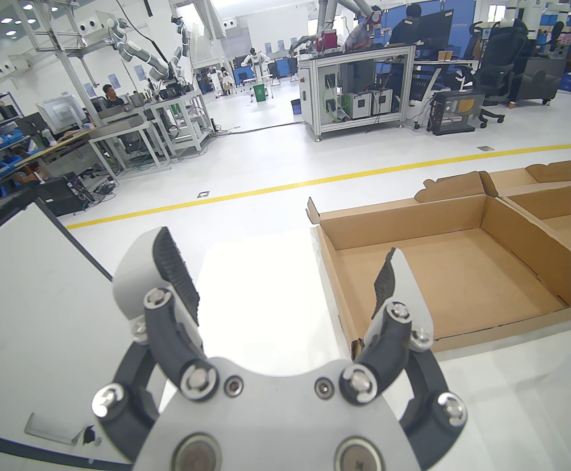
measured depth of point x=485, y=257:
0.34 m
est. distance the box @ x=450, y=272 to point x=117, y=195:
3.49 m
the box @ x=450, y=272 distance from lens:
0.33 m
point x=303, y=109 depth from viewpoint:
3.13 m
